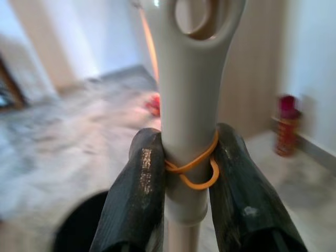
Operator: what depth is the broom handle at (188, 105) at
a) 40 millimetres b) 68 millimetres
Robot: b
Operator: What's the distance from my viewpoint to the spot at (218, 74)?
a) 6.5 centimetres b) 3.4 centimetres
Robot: a
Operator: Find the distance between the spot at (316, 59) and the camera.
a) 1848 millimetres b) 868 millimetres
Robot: b
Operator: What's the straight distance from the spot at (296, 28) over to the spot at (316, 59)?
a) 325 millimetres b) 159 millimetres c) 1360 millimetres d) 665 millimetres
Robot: b
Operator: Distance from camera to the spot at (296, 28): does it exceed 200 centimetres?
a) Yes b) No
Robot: b
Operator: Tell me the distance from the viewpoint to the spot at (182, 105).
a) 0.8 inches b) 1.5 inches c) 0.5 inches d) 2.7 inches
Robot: d
